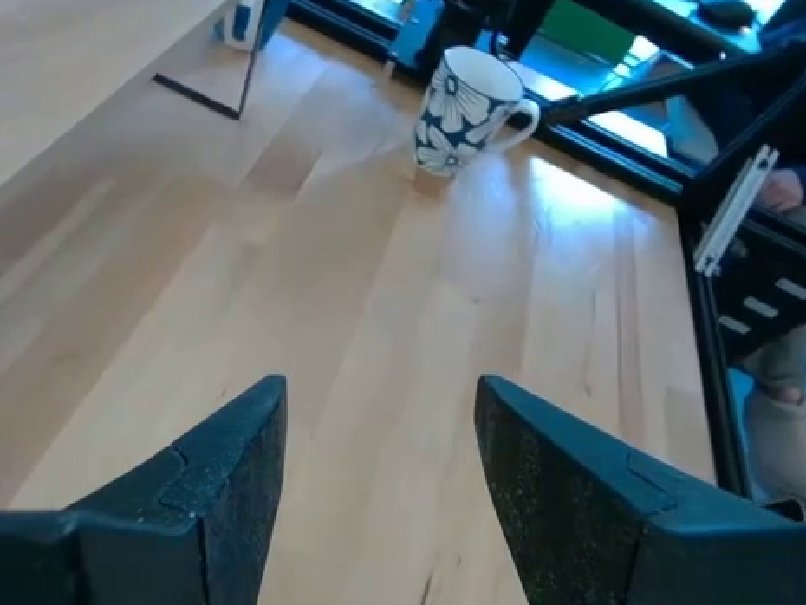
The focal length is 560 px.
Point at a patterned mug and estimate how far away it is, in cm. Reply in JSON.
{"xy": [474, 92], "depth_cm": 51.9}
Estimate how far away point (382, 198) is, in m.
0.55
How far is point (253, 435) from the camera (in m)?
0.08
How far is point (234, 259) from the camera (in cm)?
44.8
